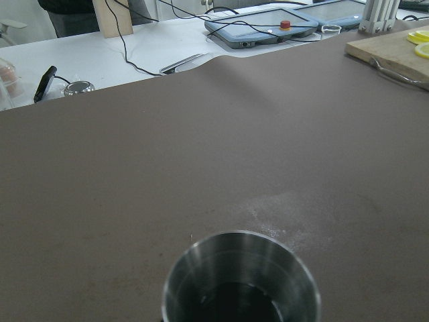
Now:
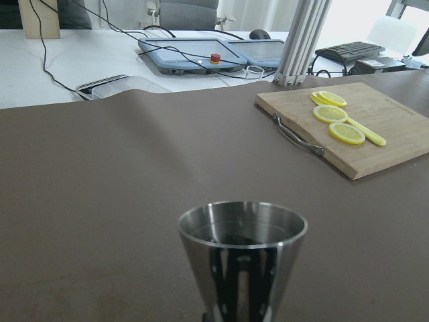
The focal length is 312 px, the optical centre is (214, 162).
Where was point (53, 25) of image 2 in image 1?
[127, 21]
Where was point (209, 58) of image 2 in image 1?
[278, 25]
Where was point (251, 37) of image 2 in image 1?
[314, 1]
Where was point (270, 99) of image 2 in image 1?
[363, 46]
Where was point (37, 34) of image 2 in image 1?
[114, 32]
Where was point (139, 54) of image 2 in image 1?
[207, 34]
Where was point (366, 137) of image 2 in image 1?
out of view
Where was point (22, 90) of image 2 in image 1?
[113, 80]
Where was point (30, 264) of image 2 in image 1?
[175, 203]
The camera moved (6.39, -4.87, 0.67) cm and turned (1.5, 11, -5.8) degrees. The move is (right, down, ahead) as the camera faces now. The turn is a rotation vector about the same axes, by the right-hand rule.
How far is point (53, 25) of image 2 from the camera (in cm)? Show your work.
Match in image 1: (127, 21)
Lens distortion: small
Corrected for the turn = (127, 21) rotated by (-1.5, -11, 5.8) degrees = (75, 9)
Disparity in x = 75 - 53 = 22 px
Pixels from centre = 75 - 214 = -139 px
Depth = (focal length · move right - pixels from centre · move ahead) / disparity = (312 · 6.39 - (-139) · 0.67) / 22 = (1993.68 - (-93.13)) / 22 = 2086.81 / 22 = 94.9 cm
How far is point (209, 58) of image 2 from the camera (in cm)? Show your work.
Match in image 1: (278, 25)
Lens distortion: small
Corrected for the turn = (278, 25) rotated by (-1.5, -11, 5.8) degrees = (230, 42)
Disparity in x = 230 - 209 = 21 px
Pixels from centre = 230 - 214 = 16 px
Depth = (focal length · move right - pixels from centre · move ahead) / disparity = (312 · 6.39 - 16 · 0.67) / 21 = (1993.68 - 10.72) / 21 = 1982.96 / 21 = 94.4 cm
